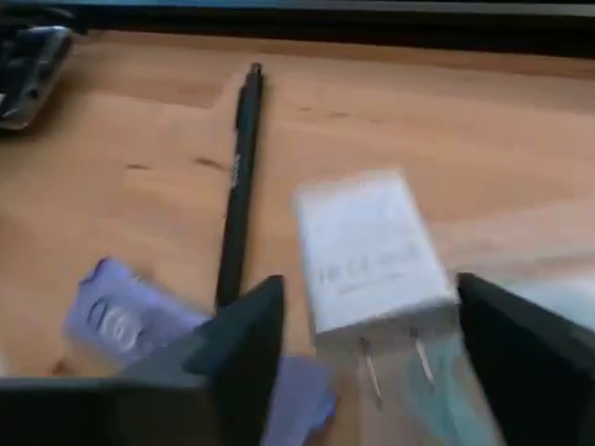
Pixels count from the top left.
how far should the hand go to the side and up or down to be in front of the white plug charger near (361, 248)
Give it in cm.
left 0.4 cm and up 1.1 cm
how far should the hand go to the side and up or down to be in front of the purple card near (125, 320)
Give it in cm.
left 10.2 cm and down 4.5 cm
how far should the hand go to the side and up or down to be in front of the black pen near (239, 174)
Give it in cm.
left 5.7 cm and up 1.0 cm
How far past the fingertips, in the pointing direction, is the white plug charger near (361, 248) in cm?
roughly 0.6 cm
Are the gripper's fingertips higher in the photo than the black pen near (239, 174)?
no
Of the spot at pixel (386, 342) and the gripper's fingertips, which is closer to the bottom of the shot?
the spot at pixel (386, 342)
